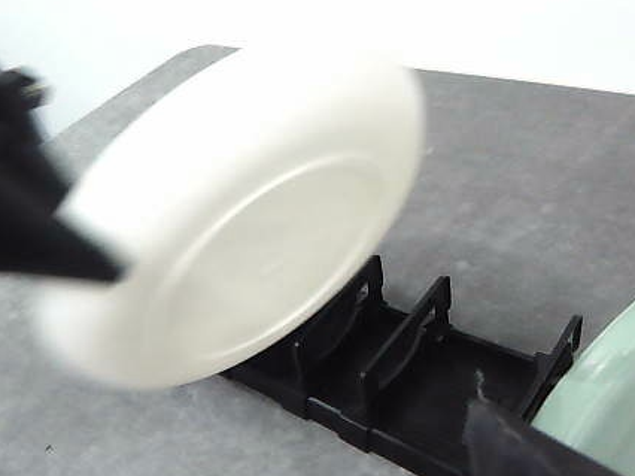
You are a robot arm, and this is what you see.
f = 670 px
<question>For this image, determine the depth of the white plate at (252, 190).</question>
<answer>~10.0 inches</answer>
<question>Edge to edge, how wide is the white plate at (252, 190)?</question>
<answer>~7.1 inches</answer>
